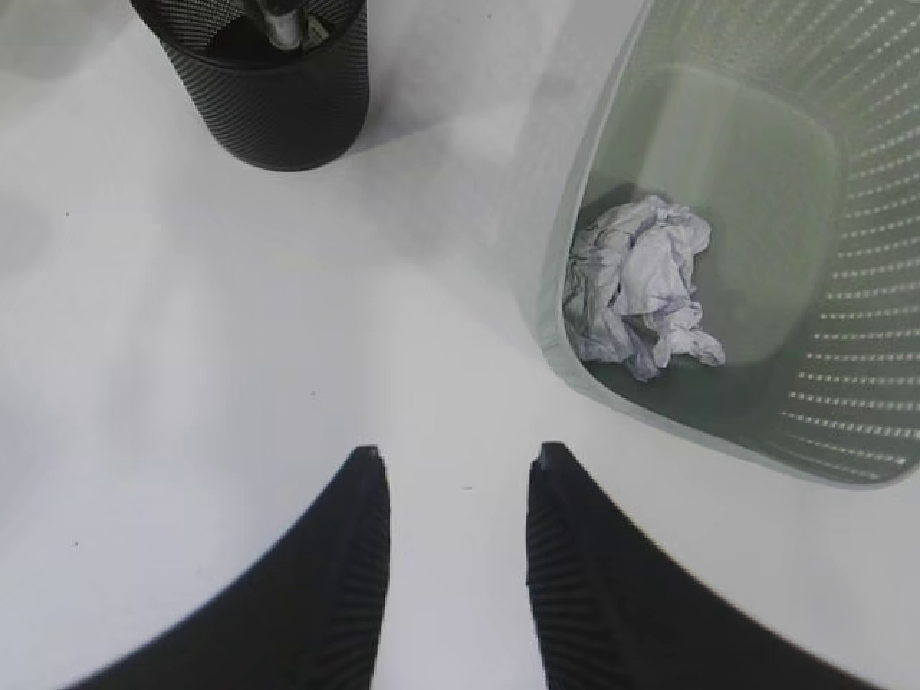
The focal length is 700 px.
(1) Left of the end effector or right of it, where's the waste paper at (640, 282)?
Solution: For the waste paper at (640, 282), it's right.
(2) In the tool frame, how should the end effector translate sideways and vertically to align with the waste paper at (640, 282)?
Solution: You'd move 79 mm right and 33 mm down.
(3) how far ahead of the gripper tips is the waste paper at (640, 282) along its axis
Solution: 167 mm more.
